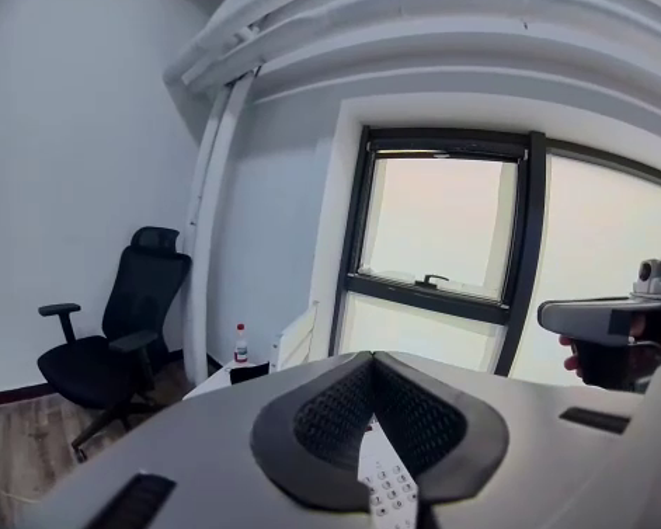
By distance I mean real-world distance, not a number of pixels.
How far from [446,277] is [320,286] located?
66.4cm

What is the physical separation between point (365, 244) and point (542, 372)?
4.033 feet

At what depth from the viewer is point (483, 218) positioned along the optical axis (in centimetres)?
88.3

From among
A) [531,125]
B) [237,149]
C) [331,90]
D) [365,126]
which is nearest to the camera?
[531,125]

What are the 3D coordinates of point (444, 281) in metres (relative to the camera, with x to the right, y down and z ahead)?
(0.590, 0.097, 1.002)

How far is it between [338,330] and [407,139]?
118.1 cm

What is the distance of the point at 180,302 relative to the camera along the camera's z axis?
4.265 ft

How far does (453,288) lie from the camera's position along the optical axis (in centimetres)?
97.9

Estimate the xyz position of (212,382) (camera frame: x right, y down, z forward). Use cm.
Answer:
(-56.4, 54.7, 90.0)

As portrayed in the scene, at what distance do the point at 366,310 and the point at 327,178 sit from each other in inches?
30.57

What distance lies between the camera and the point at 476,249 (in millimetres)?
915

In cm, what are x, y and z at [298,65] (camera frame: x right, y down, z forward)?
(-23.4, -109.5, 91.0)

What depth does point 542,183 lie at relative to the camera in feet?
2.061

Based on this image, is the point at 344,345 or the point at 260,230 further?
the point at 344,345

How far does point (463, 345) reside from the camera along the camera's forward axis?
95.2 centimetres

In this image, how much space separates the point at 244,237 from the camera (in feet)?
4.150

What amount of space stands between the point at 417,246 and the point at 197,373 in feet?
5.273

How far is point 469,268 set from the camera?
94.1 centimetres

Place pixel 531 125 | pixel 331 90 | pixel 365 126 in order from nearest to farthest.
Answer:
1. pixel 531 125
2. pixel 331 90
3. pixel 365 126

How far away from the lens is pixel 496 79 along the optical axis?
0.503 meters

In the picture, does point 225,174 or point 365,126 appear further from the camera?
point 225,174

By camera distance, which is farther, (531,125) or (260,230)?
(260,230)

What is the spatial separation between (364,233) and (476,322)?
789 millimetres
